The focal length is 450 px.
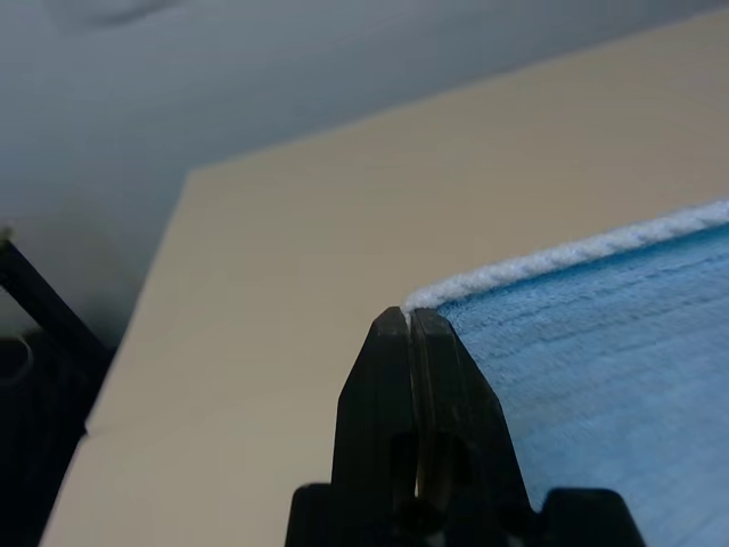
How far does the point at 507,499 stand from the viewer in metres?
0.07

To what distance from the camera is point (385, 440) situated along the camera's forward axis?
7.5cm

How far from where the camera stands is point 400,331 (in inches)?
4.09

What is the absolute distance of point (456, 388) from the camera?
0.09 metres

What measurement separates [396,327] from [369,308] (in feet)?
1.17

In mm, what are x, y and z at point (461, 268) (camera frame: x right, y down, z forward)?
(103, -11, 472)

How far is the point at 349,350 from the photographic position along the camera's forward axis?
1.393ft

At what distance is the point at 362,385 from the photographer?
0.09 metres

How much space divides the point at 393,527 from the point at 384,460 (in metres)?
0.01

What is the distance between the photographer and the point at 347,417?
8.1 cm

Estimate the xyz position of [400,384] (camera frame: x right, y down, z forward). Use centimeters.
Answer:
(0.7, 2.1, 8.8)

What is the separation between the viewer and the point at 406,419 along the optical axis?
0.08m

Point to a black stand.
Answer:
[46, 341]
